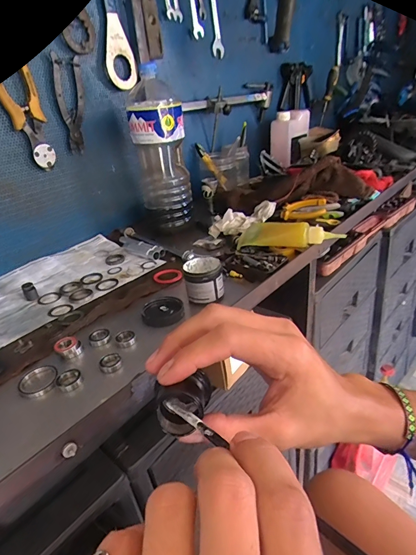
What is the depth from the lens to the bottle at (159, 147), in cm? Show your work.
Opposite edges: (145, 63), (174, 232)
Physical size parallel to the image plane: about 33.6 cm
Apparent size = sqrt((174 - 145)^2 + (232 - 63)^2) = 171 px
Focal length: about 350 px
Depth = focal length * physical size / apparent size = 350 * 33.6 / 171 = 68.8 cm
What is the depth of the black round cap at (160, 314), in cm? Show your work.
Opposite edges: (141, 312), (184, 312)
Physical size parallel to the image plane: about 5.7 cm
Apparent size = 184 - 141 = 43 px
Depth = focal length * physical size / apparent size = 350 * 5.7 / 43 = 46.4 cm
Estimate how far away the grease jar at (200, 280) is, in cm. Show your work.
Opposite edges: (203, 256), (203, 305)
Physical size parallel to the image plane: about 6.8 cm
Apparent size = 305 - 256 = 49 px
Depth = focal length * physical size / apparent size = 350 * 6.8 / 49 = 48.6 cm
